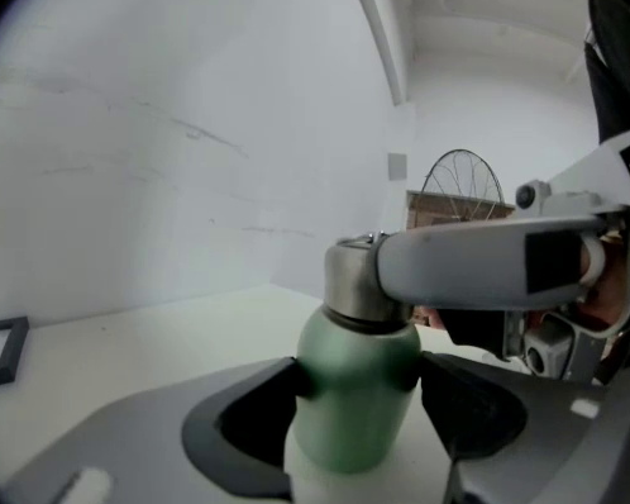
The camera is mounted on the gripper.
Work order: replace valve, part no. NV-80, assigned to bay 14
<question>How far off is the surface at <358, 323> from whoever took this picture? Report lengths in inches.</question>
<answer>3.5 inches</answer>
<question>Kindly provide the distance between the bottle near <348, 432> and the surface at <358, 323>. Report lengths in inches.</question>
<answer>2.8 inches</answer>
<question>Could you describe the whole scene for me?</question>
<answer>A gripper with dark pads is holding a green bottle with a silvery cap above a pale surface. Behind it is a scuffed white wall, with a spoked wheel standing farther back. Another grey mechanical arm or gripper reaches in from the right.</answer>
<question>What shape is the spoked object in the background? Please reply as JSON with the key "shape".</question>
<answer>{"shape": "round"}</answer>
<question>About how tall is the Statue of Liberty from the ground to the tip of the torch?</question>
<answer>It stands about 93 metres tall, including its pedestal.</answer>
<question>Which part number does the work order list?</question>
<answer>NV-80</answer>
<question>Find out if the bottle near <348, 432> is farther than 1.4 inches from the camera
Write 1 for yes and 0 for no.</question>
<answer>1</answer>
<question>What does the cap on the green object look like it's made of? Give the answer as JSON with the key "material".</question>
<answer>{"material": "metal"}</answer>
